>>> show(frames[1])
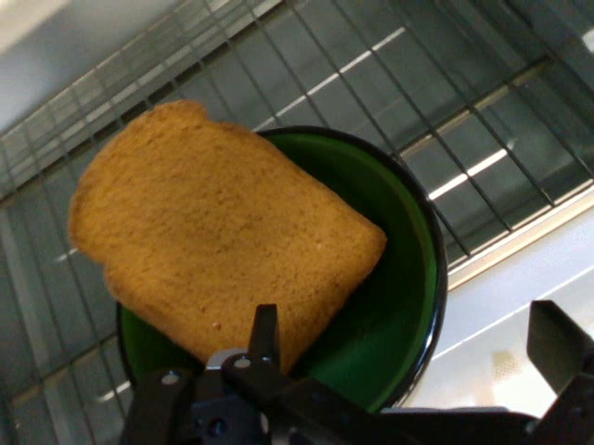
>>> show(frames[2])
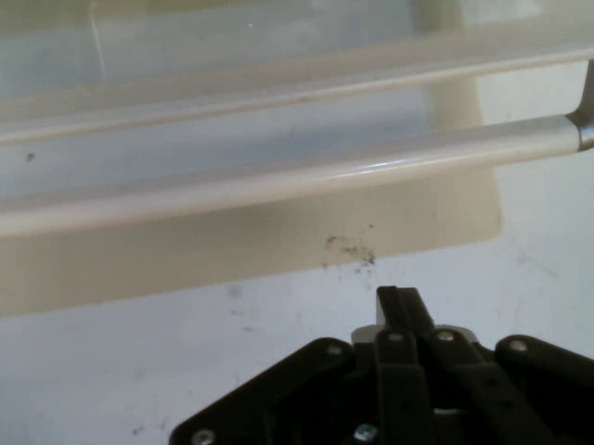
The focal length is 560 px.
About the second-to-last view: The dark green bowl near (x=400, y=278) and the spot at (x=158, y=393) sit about 15.6 cm from each other.
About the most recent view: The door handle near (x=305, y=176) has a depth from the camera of 27.6 cm.
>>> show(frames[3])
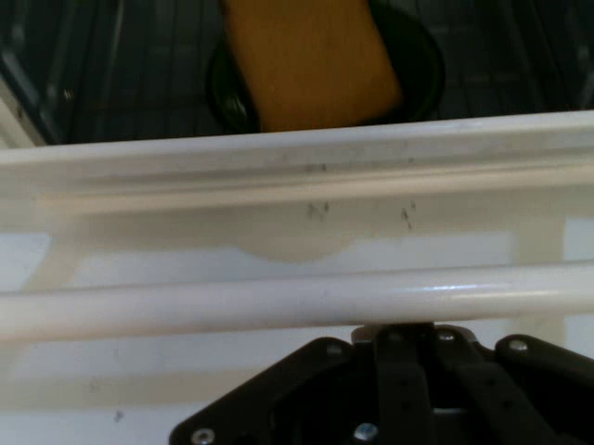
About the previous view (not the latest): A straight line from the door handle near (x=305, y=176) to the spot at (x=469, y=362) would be 16.6 cm long.
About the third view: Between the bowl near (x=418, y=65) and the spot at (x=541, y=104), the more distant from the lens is the spot at (x=541, y=104).
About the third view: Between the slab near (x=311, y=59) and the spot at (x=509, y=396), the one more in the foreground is the spot at (x=509, y=396).
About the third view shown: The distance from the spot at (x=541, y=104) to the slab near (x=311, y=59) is 19.6 cm.
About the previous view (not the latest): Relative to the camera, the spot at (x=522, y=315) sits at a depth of 35.4 cm.
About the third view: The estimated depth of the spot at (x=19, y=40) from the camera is 37.9 cm.
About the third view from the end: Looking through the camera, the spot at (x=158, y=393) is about 11.8 cm away.
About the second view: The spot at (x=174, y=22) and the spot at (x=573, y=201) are 31.9 cm apart.
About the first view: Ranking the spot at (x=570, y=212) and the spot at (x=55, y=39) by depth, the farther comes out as the spot at (x=55, y=39).
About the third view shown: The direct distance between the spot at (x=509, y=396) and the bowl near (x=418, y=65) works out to 31.3 cm.
